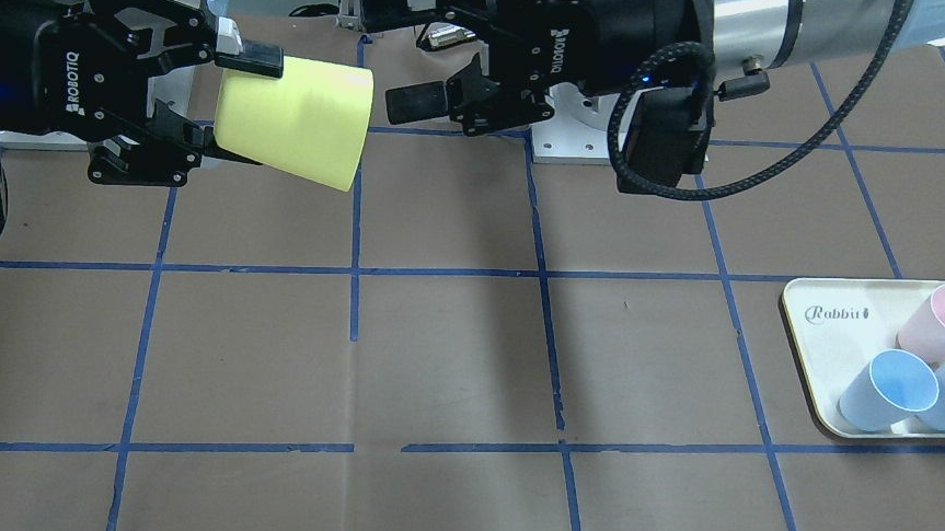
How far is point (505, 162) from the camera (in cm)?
107.4
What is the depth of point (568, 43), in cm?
41.8
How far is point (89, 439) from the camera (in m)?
0.84
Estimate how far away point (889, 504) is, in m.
0.85
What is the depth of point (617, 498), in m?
0.84
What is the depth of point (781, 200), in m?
1.06
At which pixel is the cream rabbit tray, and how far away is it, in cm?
(837, 326), 95.4 cm
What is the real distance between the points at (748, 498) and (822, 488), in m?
0.09
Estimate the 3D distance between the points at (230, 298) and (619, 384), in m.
0.48
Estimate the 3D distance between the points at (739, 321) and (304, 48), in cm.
74.4
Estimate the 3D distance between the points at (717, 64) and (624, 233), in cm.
62.7
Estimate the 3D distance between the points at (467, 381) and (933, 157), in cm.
79.5
